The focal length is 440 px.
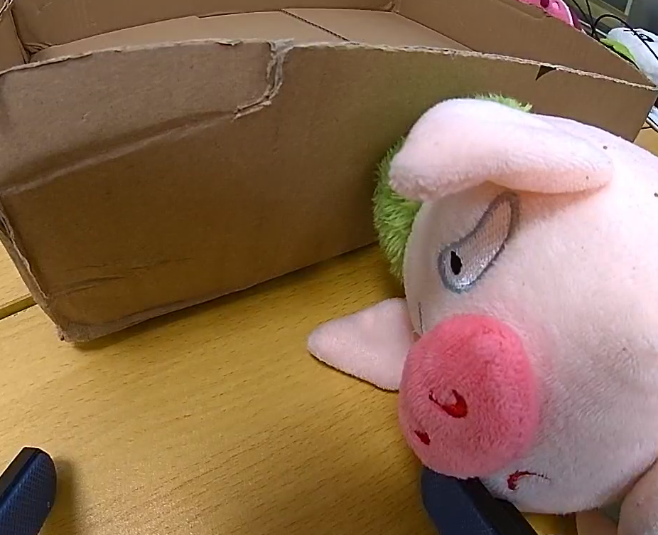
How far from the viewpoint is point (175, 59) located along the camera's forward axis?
0.069 m

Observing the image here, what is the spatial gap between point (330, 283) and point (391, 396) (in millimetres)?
49

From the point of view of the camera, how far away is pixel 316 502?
0.356 feet

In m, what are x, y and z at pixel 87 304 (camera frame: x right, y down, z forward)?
(-0.068, 0.009, 0.111)

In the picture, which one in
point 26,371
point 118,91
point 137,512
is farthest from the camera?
point 26,371

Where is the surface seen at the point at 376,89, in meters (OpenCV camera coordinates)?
(0.013, -0.042, 0.099)

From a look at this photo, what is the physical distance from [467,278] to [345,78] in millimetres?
51

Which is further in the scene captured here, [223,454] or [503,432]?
[223,454]

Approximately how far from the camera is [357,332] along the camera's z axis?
13.7 centimetres

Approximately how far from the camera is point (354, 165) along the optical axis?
12.0 cm

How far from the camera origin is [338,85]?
0.092m

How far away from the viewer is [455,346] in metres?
0.085

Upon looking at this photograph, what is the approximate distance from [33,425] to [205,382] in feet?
0.189

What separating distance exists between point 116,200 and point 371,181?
0.244 feet

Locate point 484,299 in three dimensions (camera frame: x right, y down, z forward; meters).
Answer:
(0.033, 0.006, 0.089)

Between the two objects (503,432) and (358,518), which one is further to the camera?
(358,518)

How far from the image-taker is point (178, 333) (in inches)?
5.46

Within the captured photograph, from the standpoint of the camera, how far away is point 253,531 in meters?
0.100

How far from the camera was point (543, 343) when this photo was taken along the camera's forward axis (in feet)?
0.253

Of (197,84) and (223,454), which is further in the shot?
(223,454)

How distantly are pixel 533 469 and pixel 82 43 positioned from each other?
1.352 feet

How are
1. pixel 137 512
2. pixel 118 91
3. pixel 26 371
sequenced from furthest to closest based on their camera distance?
pixel 26 371 → pixel 137 512 → pixel 118 91

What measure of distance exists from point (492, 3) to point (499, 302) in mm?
452
